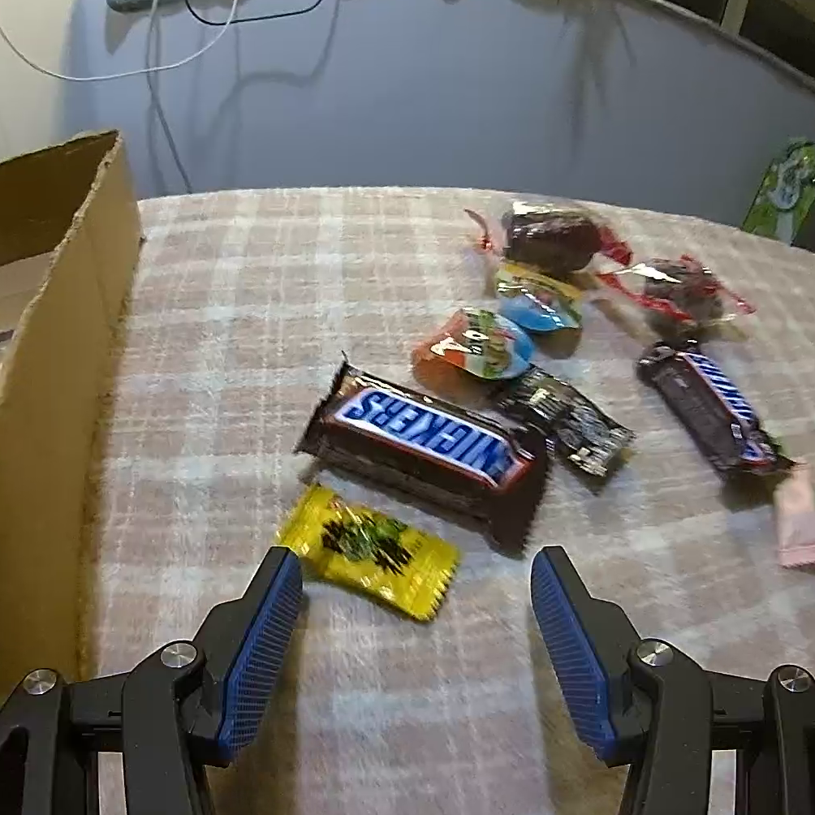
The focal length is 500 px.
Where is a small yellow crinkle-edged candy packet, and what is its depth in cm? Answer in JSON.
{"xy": [368, 551], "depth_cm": 13.2}
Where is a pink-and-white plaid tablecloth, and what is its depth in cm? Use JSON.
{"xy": [265, 279], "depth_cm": 21.2}
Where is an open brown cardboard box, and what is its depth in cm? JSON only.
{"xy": [21, 344], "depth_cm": 9.1}
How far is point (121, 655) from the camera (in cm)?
10.7
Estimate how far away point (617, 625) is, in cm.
8.2
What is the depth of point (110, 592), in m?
0.118
